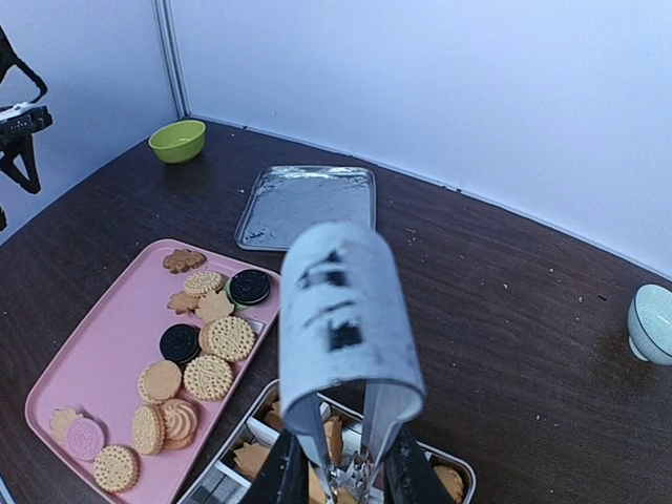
Should someone push the pink round at pixel 85,438 leftward, as the camera sees it, to bring it within the gripper's reach?
A. no
B. yes
A
In a 1x2 grid whose cells are indexed by increasing x, which cell contains the pink round at pixel 85,438, column 0 or column 1?
A. column 1
B. column 0
B
